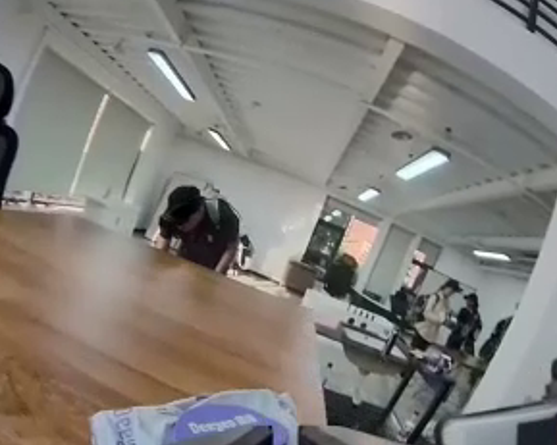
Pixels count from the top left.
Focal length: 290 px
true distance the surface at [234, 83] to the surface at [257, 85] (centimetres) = 37.9
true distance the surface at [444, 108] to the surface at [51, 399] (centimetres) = 309.9
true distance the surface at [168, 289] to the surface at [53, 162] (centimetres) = 467.0
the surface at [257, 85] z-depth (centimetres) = 359.3
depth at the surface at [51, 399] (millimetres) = 193
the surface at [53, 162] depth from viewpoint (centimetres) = 385.7
